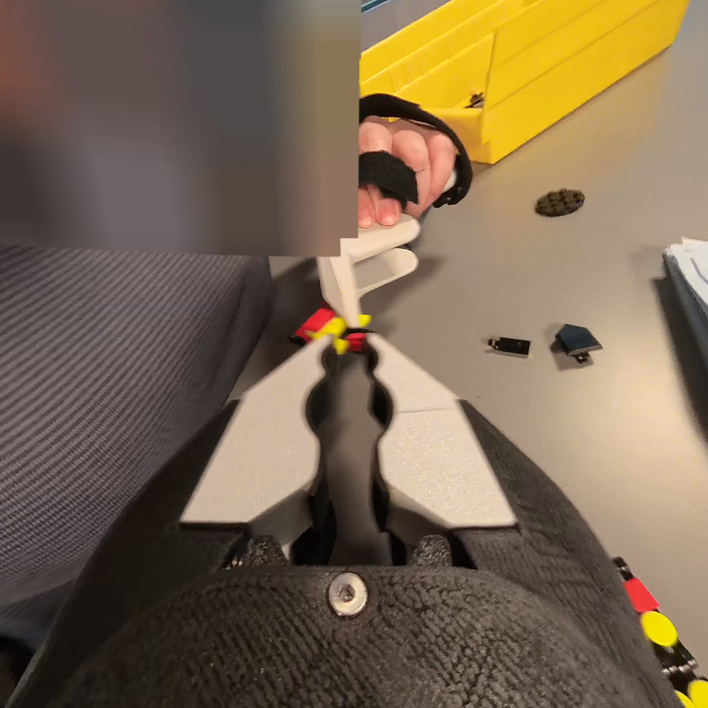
camera to the point at <227, 684> distance pls
(A) 20 millimeters
(B) 40 millimeters
(C) 10 millimeters
B
If I drew a straight line from the point at <118, 561> to the point at <676, 125>, how long would it be?
(A) 224 millimeters
(B) 440 millimeters
(C) 314 millimeters
B
In this image, is the point at <346, 477> over 100 millimeters away from the camera?
(A) Yes
(B) No
A
Which one is more distant from the lens: the point at <142, 382> or the point at <676, 125>?
(A) the point at <676, 125>
(B) the point at <142, 382>
A
Given the point at <587, 8> and the point at <118, 561>, return the one farther from the camera.
(A) the point at <118, 561>
(B) the point at <587, 8>
B
Please compute the straight-line distance between the point at <587, 8> and the point at <142, 382>.
(A) 741 millimeters
(B) 448 millimeters
B
The point at <692, 703> — depth?
(A) 85 millimeters
(B) 45 millimeters
(C) 161 millimeters
A
